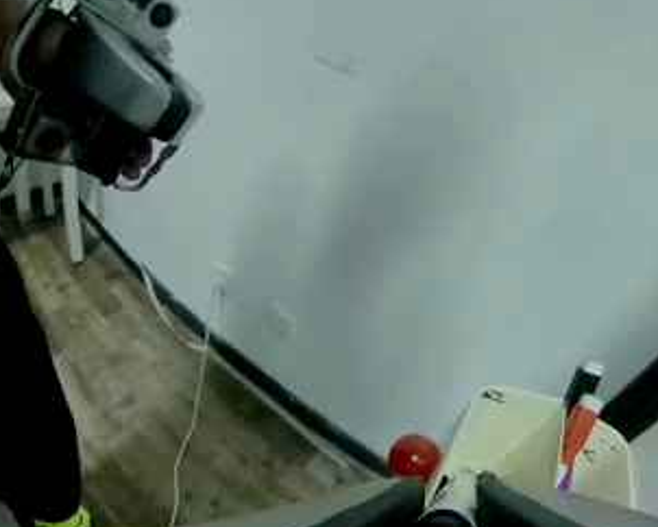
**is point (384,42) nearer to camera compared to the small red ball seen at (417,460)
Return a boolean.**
False

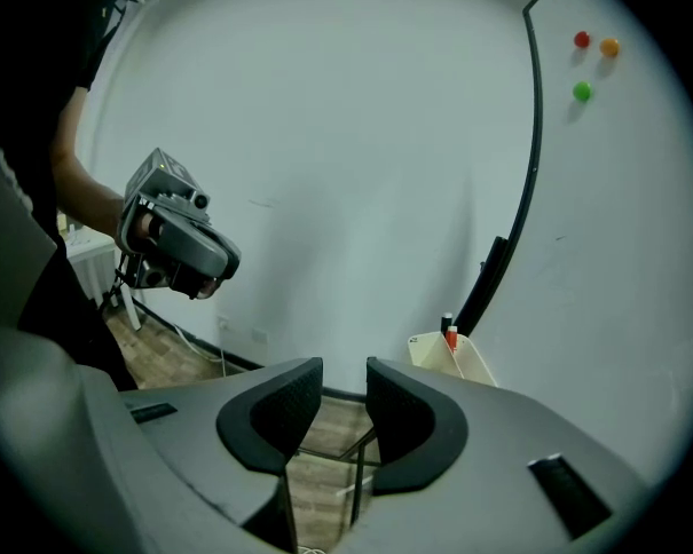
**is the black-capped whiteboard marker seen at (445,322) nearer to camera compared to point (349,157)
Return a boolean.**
True

